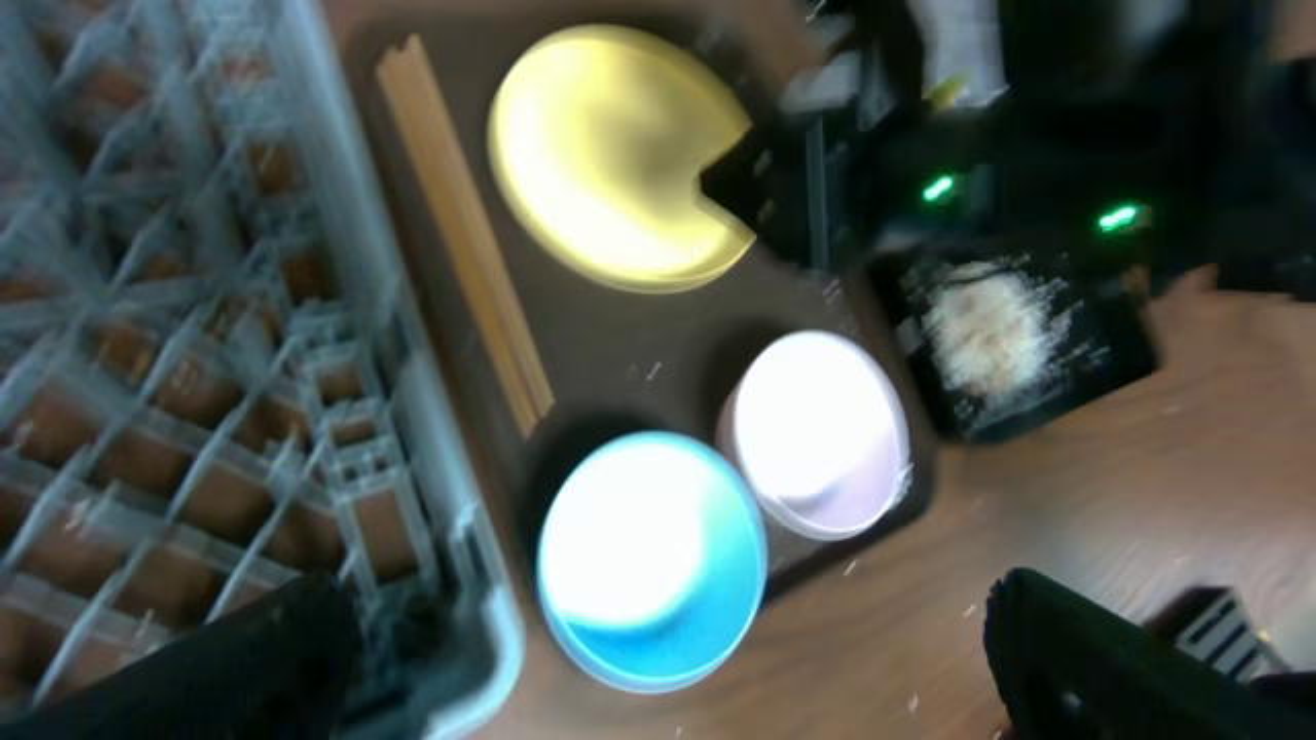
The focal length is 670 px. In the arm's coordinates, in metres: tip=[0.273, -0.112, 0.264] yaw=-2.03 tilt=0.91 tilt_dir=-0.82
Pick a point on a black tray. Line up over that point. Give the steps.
Black tray: at (646, 356)
Where the gripper would land: (434, 620)
Error right in the picture ≈ 0.107 m
Error up in the picture ≈ 0.154 m
Picture right, in the arm's axes = (cos(yaw), sin(yaw)) = (cos(-2.03), sin(-2.03)) = (-0.443, -0.896)
Picture up, in the arm's axes = (-sin(yaw), cos(yaw)) = (0.896, -0.443)
Move = error right · picture right + error up · picture up = 0.107 · (-0.443, -0.896) + 0.154 · (0.896, -0.443) = (0.091, -0.164) m
Goal = tip + move = (0.273, -0.112) + (0.091, -0.164) = (0.364, -0.276) m
Length of the move = √(0.091² + (-0.164)²) = 0.188 m
Lined up to begin with (within 0.02 m)? 0.188 ≥ 0.02, so no
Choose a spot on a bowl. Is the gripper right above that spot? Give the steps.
Bowl: at (650, 568)
Where the gripper would land: (434, 620)
Error right in the picture ≈ 0.112 m
Error up in the picture ≈ 0.030 m
Picture right, in the arm's axes = (cos(yaw), sin(yaw)) = (cos(-2.03), sin(-2.03)) = (-0.443, -0.896)
Picture up, in the arm's axes = (-sin(yaw), cos(yaw)) = (0.896, -0.443)
Move = error right · picture right + error up · picture up = 0.112 · (-0.443, -0.896) + 0.030 · (0.896, -0.443) = (-0.023, -0.114) m
Goal = tip + move = (0.273, -0.112) + (-0.023, -0.114) = (0.250, -0.226) m
Length of the move = √((-0.023)² + (-0.114)²) = 0.116 m
Lined up (within 0.02 m)? 0.116 ≥ 0.02, so no
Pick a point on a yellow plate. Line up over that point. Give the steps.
Yellow plate: at (613, 116)
Where the gripper would land: (434, 620)
Error right in the picture ≈ 0.074 m
Error up in the picture ≈ 0.320 m
Picture right, in the arm's axes = (cos(yaw), sin(yaw)) = (cos(-2.03), sin(-2.03)) = (-0.443, -0.896)
Picture up, in the arm's axes = (-sin(yaw), cos(yaw)) = (0.896, -0.443)
Move = error right · picture right + error up · picture up = 0.074 · (-0.443, -0.896) + 0.320 · (0.896, -0.443) = (0.254, -0.208) m
Goal = tip + move = (0.273, -0.112) + (0.254, -0.208) = (0.527, -0.320) m
Length of the move = √(0.254² + (-0.208)²) = 0.328 m
Lined up to begin with (within 0.02 m)? 0.328 ≥ 0.02, so no
